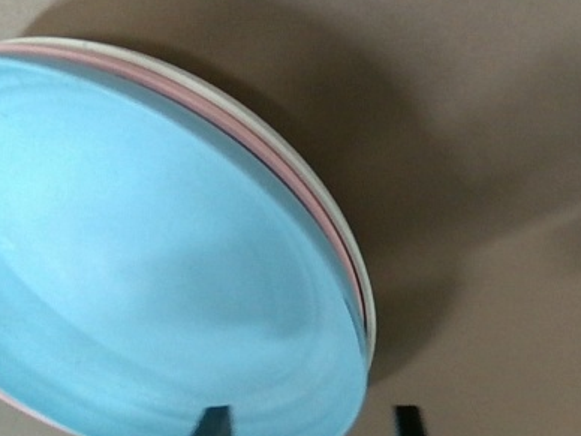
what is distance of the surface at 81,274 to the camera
About 25.1 centimetres.

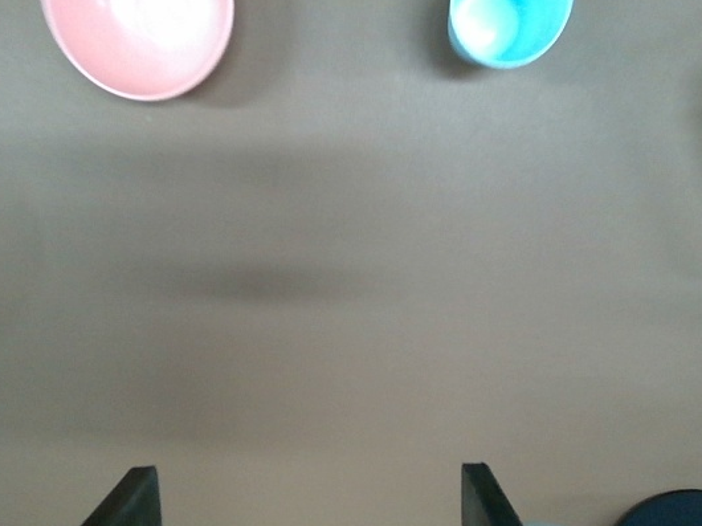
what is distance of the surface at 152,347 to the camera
About 49.4 centimetres.

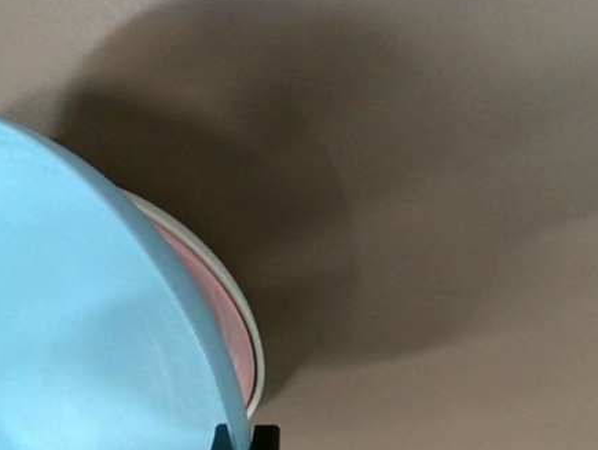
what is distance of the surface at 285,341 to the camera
About 29.0 centimetres.

